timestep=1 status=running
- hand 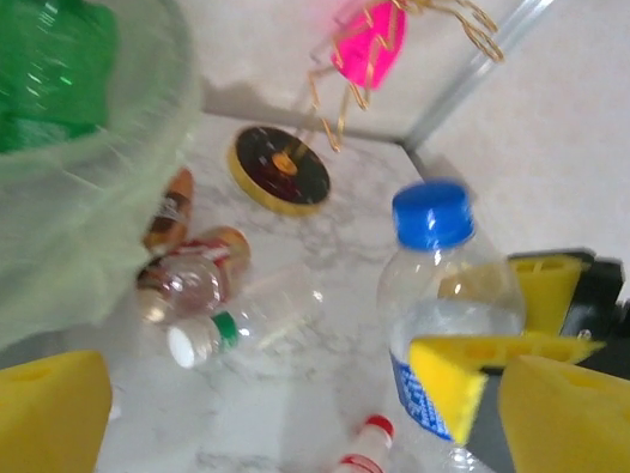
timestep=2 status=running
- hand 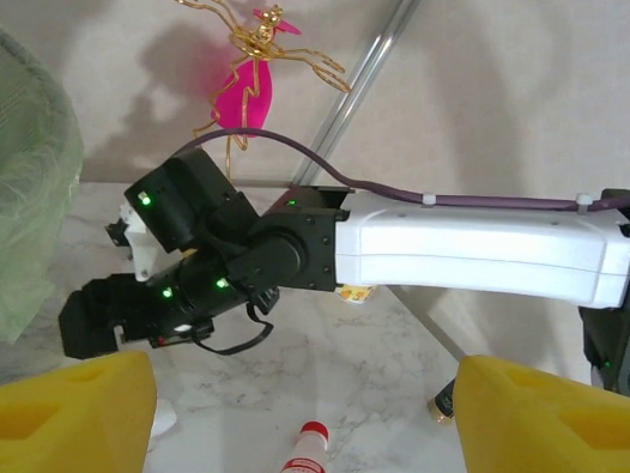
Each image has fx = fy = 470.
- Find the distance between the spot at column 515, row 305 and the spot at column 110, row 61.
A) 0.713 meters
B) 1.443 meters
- A
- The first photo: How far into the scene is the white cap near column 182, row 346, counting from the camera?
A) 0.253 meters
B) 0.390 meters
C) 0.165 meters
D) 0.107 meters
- B
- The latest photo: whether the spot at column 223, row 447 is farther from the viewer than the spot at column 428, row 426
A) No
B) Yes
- A
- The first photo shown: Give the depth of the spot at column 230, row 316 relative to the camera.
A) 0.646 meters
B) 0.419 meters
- B
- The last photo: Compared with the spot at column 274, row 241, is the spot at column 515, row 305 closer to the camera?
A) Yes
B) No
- B
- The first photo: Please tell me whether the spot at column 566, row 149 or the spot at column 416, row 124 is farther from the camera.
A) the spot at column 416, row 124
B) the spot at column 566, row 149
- A
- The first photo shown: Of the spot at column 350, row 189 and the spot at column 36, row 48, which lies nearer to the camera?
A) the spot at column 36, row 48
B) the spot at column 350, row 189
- A
